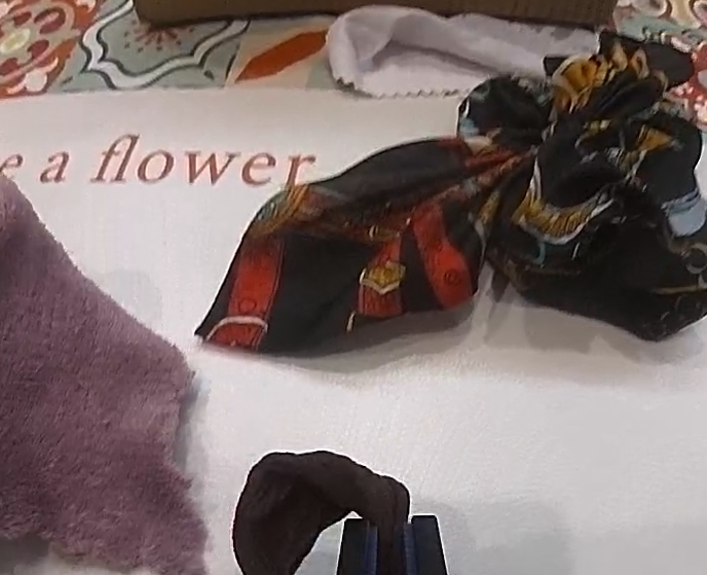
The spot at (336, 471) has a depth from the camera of 12.7 centimeters.
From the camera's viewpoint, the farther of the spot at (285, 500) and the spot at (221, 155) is the spot at (221, 155).
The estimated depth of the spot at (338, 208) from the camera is 20.0 centimeters.
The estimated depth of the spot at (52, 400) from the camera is 15.9 centimeters.
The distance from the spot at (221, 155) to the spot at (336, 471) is 15.6 centimeters.
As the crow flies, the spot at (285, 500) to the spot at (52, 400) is 7.7 centimeters.
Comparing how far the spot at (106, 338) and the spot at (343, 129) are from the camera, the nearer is the spot at (106, 338).
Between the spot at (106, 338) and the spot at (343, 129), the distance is 12.8 centimeters.
